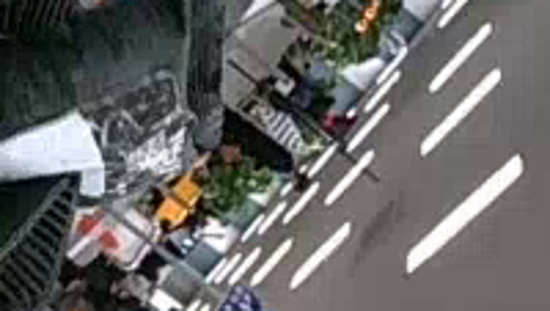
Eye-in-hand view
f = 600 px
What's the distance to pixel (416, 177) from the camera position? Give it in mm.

~6577 millimetres.

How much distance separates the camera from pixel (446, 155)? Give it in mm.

~6152 millimetres.

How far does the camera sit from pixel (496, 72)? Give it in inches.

~260.6 inches.

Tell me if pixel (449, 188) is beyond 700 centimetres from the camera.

No.

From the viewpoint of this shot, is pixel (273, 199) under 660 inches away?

Yes.

